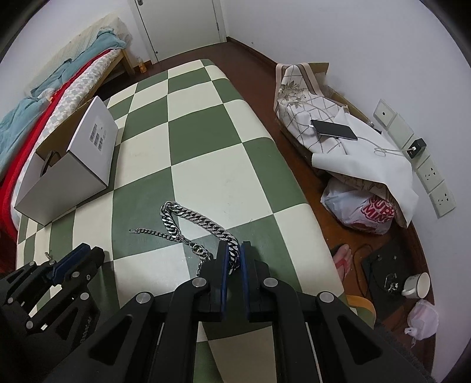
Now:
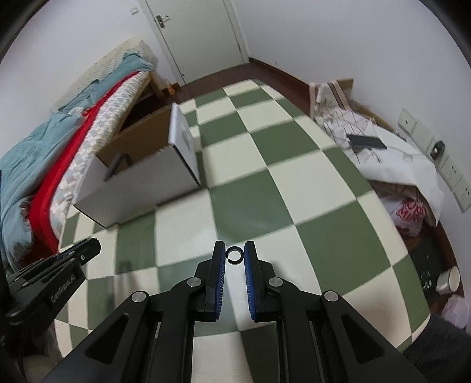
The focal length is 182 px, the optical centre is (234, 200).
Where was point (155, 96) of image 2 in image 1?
[126, 74]
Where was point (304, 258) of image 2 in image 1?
hidden
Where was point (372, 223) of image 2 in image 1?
[290, 251]
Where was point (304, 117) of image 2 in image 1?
[237, 101]
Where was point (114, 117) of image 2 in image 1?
[76, 100]
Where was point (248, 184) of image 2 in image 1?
[148, 187]
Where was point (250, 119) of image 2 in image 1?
[175, 105]
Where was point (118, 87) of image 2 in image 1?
[87, 67]
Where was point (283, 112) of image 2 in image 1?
[215, 96]
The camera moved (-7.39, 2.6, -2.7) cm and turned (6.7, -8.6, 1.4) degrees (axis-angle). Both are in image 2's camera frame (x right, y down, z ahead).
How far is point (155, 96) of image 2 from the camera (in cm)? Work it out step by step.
In image 1: (126, 74)
Lens distortion: too large to triangulate
Estimated depth ≈ 182.0 cm
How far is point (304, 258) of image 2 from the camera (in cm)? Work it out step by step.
In image 1: hidden, so can't triangulate
Estimated depth ≈ 14.0 cm
